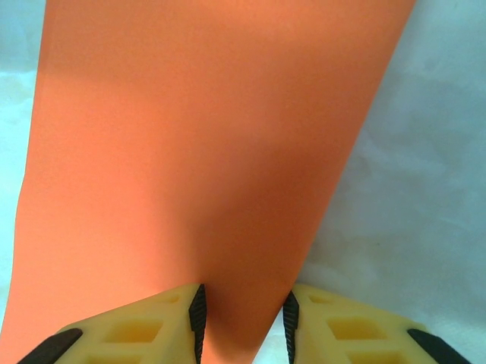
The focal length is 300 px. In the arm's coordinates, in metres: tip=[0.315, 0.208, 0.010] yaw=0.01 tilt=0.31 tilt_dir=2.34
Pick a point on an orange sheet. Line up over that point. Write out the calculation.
Orange sheet: at (196, 123)
Spot straight below the gripper: (245, 297)
Offset right in the picture ≈ -0.013 m
Offset up in the picture ≈ 0.053 m
Picture right, in the arm's axes = (cos(yaw), sin(yaw)) = (cos(0.01), sin(0.01)) = (1.000, 0.010)
Picture up, in the arm's axes = (-sin(yaw), cos(yaw)) = (-0.010, 1.000)
Move = offset right × picture right + offset up × picture up = -0.013 × (1.000, 0.010) + 0.053 × (-0.010, 1.000) = (-0.014, 0.053) m
Goal = tip + move = (0.315, 0.208) + (-0.014, 0.053) = (0.301, 0.261) m
Distance to move = √((-0.014)² + 0.053²) = 0.055 m
Lined up already (within 0.02 m)? 0.055 ≥ 0.02, so no
